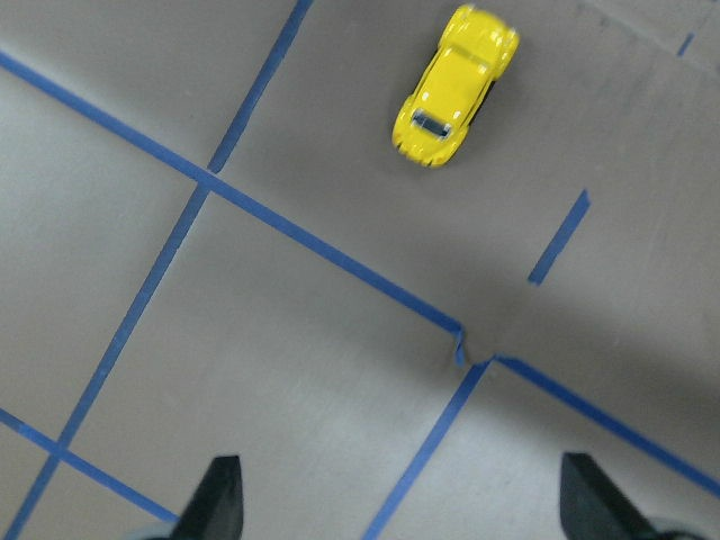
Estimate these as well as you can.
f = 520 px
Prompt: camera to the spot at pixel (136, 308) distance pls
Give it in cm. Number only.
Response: 39.2

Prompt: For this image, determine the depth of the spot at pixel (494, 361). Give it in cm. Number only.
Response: 38.5

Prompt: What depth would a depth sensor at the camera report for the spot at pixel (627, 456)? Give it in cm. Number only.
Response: 38.7

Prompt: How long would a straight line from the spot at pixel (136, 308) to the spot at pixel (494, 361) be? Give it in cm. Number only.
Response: 27.1

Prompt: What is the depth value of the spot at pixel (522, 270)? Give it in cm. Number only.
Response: 37.8

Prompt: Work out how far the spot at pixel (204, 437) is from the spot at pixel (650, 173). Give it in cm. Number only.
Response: 38.2

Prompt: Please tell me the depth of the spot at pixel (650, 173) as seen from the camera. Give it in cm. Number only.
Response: 36.8

